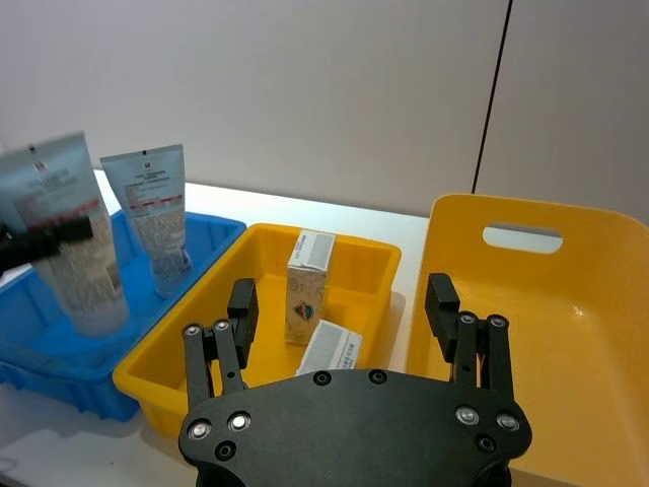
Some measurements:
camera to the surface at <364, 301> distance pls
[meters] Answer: Roughly 0.445m from the viewpoint.
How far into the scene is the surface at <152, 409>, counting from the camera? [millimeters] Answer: I'd say 294mm.
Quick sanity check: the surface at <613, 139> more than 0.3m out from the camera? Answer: yep
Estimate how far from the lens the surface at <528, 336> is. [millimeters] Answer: Maybe 405mm.
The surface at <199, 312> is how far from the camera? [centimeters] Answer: 36.6cm.
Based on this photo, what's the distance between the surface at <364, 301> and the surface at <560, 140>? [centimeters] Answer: The distance is about 30.2cm.
